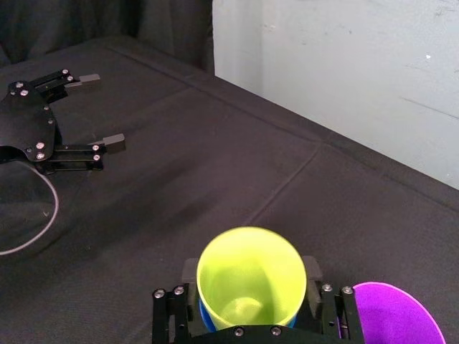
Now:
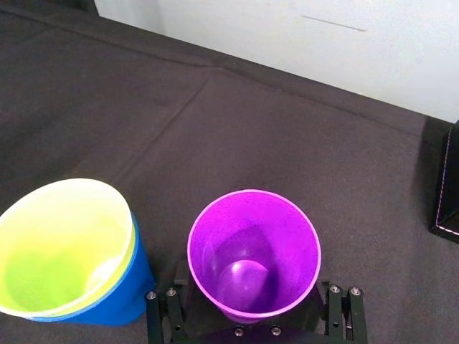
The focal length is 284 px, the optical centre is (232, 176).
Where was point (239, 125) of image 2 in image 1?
[345, 201]
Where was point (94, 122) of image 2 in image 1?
[222, 176]
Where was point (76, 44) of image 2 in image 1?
[207, 104]
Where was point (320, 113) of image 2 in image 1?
[420, 203]
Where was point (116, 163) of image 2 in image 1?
[240, 216]
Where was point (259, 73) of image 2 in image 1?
[363, 155]
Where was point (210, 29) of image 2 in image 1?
[305, 94]
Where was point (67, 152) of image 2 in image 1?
[201, 197]
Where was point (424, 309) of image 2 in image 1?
out of view
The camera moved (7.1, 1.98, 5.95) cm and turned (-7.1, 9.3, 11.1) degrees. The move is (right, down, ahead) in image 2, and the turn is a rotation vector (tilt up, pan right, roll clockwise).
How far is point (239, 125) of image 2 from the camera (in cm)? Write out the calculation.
Same point in image 1: (345, 201)
Lens distortion: small
Without the rotation = (345, 201) rotated by (7.1, -9.3, -11.1) degrees = (294, 149)
Disparity in x = 294 - 239 = 55 px
Pixels from centre = 294 - 232 = 62 px
Depth = (focal length * move right - pixels from centre * move ahead) / disparity = (284 * 7.1 - 62 * 5.95) / 55 = (2016.4 - 368.9) / 55 = 1647.5 / 55 = 30.0 cm
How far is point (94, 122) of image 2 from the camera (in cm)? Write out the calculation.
Same point in image 1: (222, 176)
Lens distortion: small
Without the rotation = (222, 176) rotated by (7.1, -9.3, -11.1) degrees = (172, 147)
Disparity in x = 172 - 94 = 78 px
Pixels from centre = 172 - 232 = -60 px
Depth = (focal length * move right - pixels from centre * move ahead) / disparity = (284 * 7.1 - (-60) * 5.95) / 78 = (2016.4 - (-357)) / 78 = 2373.4 / 78 = 30.4 cm
